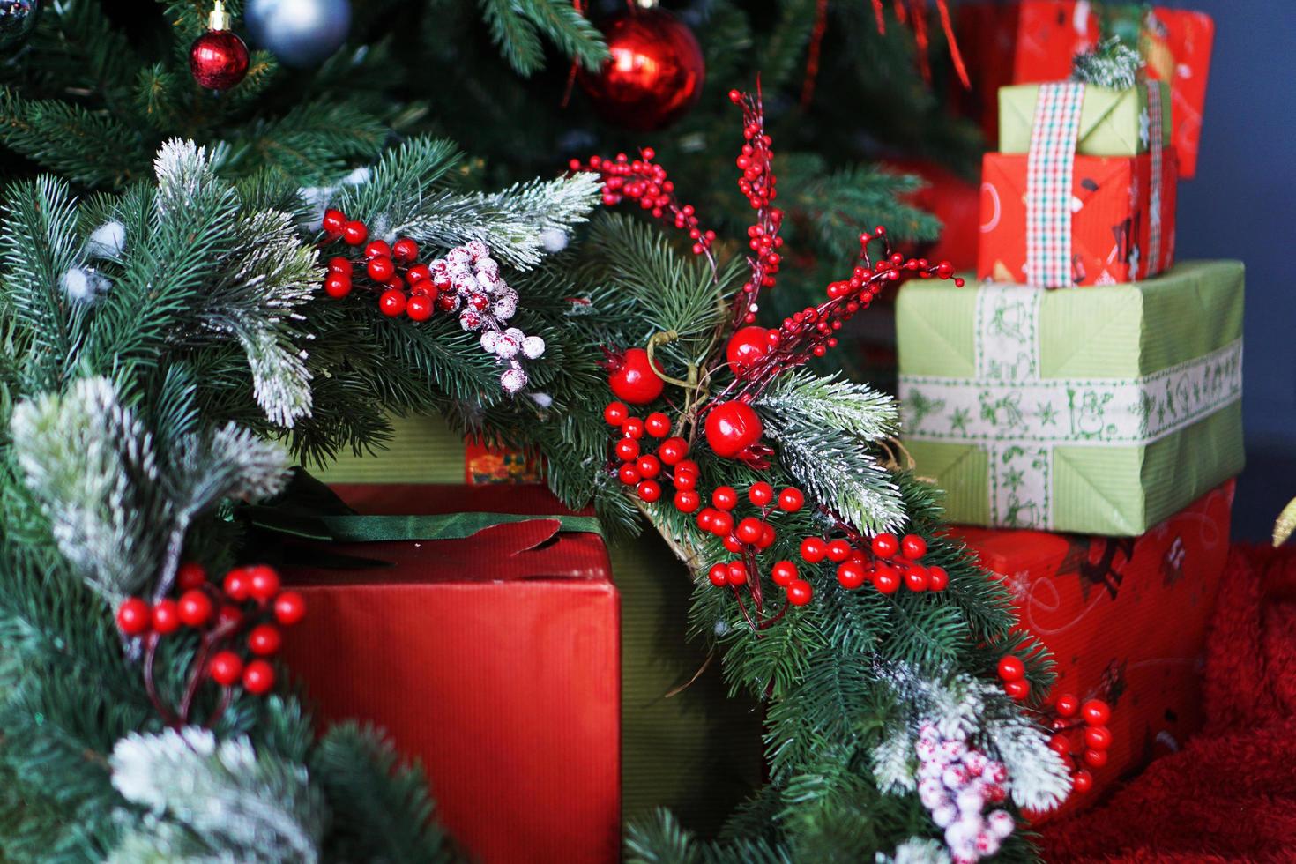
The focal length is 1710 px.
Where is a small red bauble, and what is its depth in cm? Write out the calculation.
Pixel: (647, 70)
Edges: (622, 126), (670, 14)
Apparent span = sqrt((670 - 622)^2 + (126 - 14)^2) = 122 px
Real span: about 8.0 cm
Depth = focal length * real span / apparent span = 1710 * 8.0 / 122 = 112.1 cm
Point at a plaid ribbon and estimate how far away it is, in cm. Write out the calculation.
Pixel: (1053, 182)
Edges: (1045, 286), (1058, 85)
Apparent span = sqrt((1058 - 1045)^2 + (286 - 85)^2) = 201 px
Real span: about 12.8 cm
Depth = focal length * real span / apparent span = 1710 * 12.8 / 201 = 108.9 cm
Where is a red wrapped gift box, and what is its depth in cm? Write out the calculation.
Pixel: (1121, 618)
Edges: (1092, 538), (1171, 750)
Apparent span = sqrt((1171 - 1092)^2 + (750 - 538)^2) = 226 px
Real span: about 14.6 cm
Depth = focal length * real span / apparent span = 1710 * 14.6 / 226 = 110.5 cm
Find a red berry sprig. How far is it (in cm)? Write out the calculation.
Pixel: (217, 629)
Edges: (144, 661), (301, 598)
Apparent span = sqrt((301 - 144)^2 + (661 - 598)^2) = 169 px
Real span: about 7.5 cm
Depth = focal length * real span / apparent span = 1710 * 7.5 / 169 = 75.9 cm
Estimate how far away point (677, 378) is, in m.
0.945
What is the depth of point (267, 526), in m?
0.877
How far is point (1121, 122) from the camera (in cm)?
108.0
